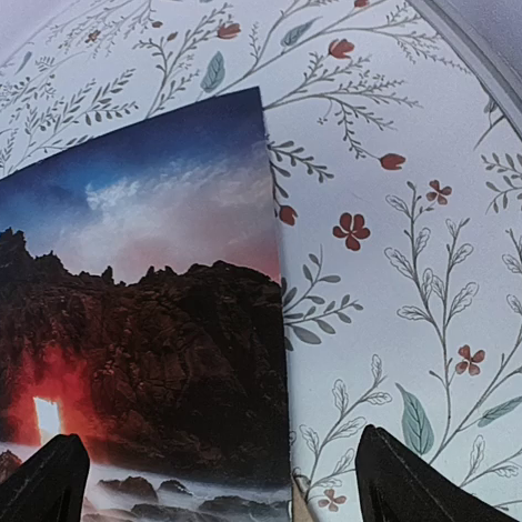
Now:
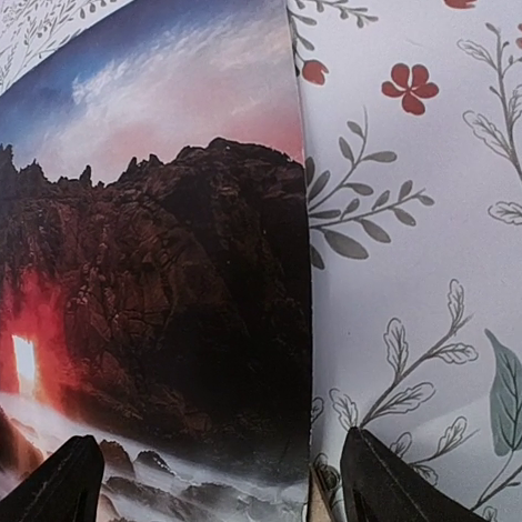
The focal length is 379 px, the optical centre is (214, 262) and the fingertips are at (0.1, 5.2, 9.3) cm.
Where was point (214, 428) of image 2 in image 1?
[223, 457]
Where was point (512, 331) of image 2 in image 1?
[413, 383]
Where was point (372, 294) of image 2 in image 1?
[324, 365]
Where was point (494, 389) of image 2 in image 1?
[404, 418]
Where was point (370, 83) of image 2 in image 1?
[325, 227]
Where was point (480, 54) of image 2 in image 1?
[400, 206]
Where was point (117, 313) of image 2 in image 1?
[141, 382]
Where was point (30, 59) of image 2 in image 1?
[34, 150]
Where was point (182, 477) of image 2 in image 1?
[199, 495]
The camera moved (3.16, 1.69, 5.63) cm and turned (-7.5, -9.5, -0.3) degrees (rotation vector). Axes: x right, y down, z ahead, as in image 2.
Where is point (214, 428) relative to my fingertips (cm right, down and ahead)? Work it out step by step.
Same point in image 1: (223, 457)
Lens distortion: significant, but it mostly cancels in the depth
Corrected for the turn = (223, 457) rotated by (7.5, 9.5, 0.3) degrees = (284, 401)
Parallax in x = 284 - 214 = 70 px
Pixels from centre = 284 - 214 = 70 px
Depth = (focal length * move right - pixels from centre * move ahead) / parallax = (379 * 3.16 - 70 * 5.63) / 70 = (1197.64 - 394.1) / 70 = 803.54 / 70 = 11.5 cm
Right of the camera: about 0.0 cm
Down from the camera: about 5.4 cm
Offset = (right, down, depth) - fingertips = (0.0, 5.4, 11.5) - (0.1, 5.2, 9.3) = (-0.1, 0.2, 2.2) cm
Between the fingers? no
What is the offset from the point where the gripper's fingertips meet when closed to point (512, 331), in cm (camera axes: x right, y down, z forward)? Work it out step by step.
Same point in image 1: (413, 383)
Lens distortion: too large to triangulate
Depth: about 7.5 cm
Right of the camera: about 7.6 cm
Down from the camera: about 1.8 cm
Offset = (right, down, depth) - fingertips = (7.6, 1.8, 7.5) - (0.1, 5.2, 9.3) = (7.5, -3.4, -1.8) cm
Between the fingers? no
